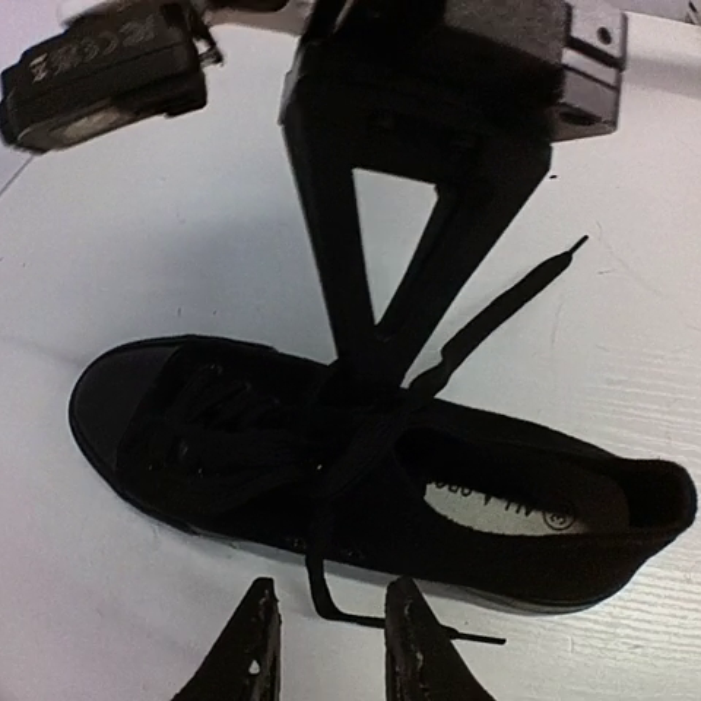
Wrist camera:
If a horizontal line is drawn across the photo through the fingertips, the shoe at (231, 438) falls above it.
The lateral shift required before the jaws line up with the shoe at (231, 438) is 1.5 inches left.
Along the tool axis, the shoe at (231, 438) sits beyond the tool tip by 3.1 inches.
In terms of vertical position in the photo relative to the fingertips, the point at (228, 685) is further down.
